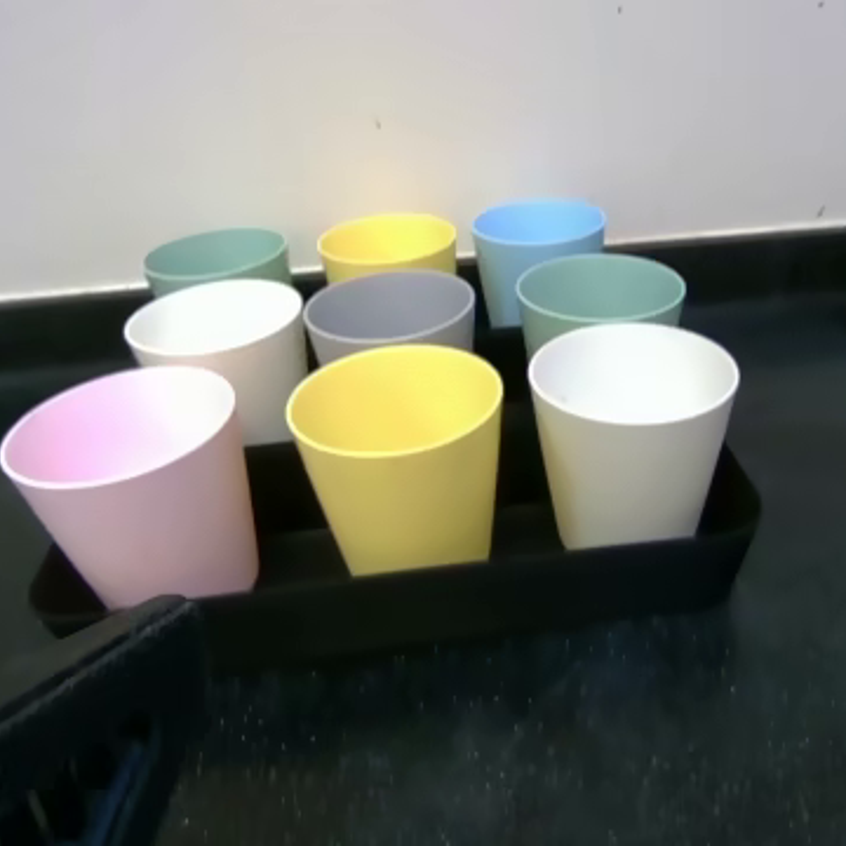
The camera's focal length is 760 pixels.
<question>Along the direction of approach, how far does the grey cup at column 388, row 316 lie ahead of the tips?
1) 602 mm
2) 278 mm
3) 128 mm</question>
<answer>2</answer>
<question>Along the direction of approach, how far does the shallow black tray at column 494, row 586 lie ahead of the tips?
1) 139 mm
2) 71 mm</question>
<answer>1</answer>
<question>Along the direction of approach, how far does the pink cup at column 132, row 480 lie ahead of the tips?
1) 121 mm
2) 191 mm</question>
<answer>1</answer>
<question>Along the direction of approach, how far does the green cup at column 600, row 299 lie ahead of the tips?
1) 152 mm
2) 293 mm
3) 79 mm
4) 41 mm</question>
<answer>2</answer>
<question>Along the direction of approach, how far does the white cup at column 630, row 433 lie ahead of the tips?
1) 284 mm
2) 81 mm
3) 151 mm</question>
<answer>3</answer>
<question>State the lateral offset of the pink cup at column 132, row 480 with respect to the gripper tips.
1) right 129 mm
2) left 129 mm</question>
<answer>2</answer>
<question>Relative to where the hand is now, is the grey cup at column 388, row 316 left or right?
1) left
2) right</question>
<answer>1</answer>
